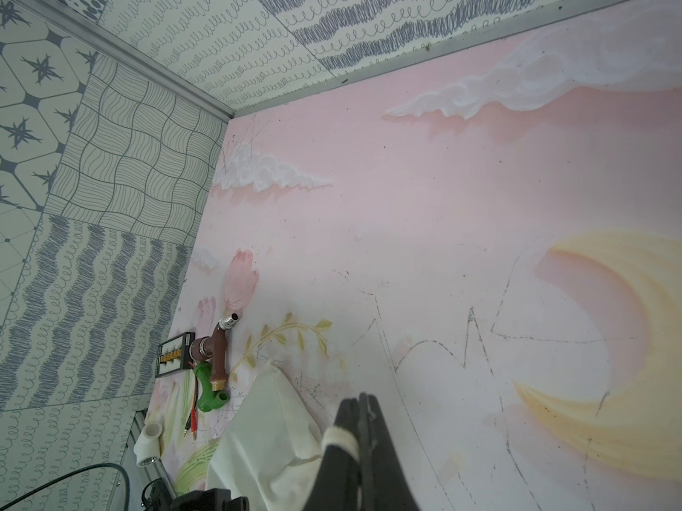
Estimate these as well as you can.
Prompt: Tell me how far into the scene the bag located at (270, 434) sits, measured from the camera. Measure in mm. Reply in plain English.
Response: From the viewpoint of this photo, the bag located at (270, 434) is 358 millimeters away.

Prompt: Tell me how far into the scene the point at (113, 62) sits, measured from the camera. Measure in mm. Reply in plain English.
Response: From the viewpoint of this photo, the point at (113, 62) is 605 millimeters away.

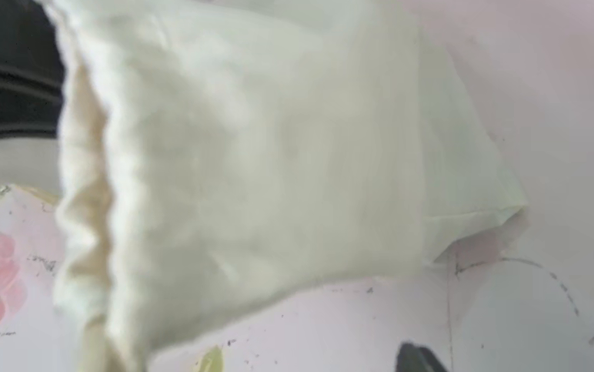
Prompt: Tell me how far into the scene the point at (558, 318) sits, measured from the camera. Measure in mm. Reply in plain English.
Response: From the viewpoint of this photo, the point at (558, 318) is 306 millimeters away.

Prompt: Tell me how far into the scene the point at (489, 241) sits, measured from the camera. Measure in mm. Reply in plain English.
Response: From the viewpoint of this photo, the point at (489, 241) is 319 millimeters away.

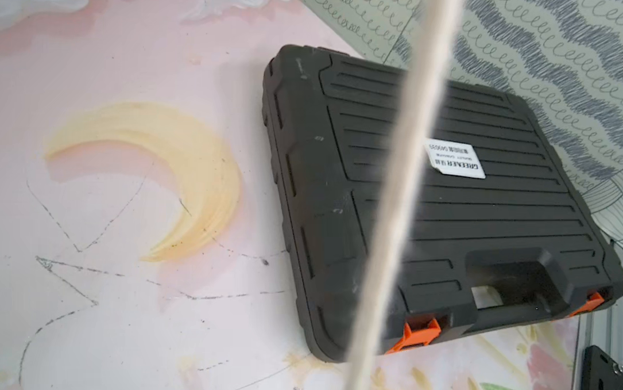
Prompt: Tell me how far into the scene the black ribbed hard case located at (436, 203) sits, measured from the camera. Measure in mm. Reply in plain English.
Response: From the viewpoint of this photo, the black ribbed hard case located at (436, 203) is 343 millimeters away.

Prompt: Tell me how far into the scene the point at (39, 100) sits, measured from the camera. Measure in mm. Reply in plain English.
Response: From the viewpoint of this photo, the point at (39, 100) is 338 millimeters away.

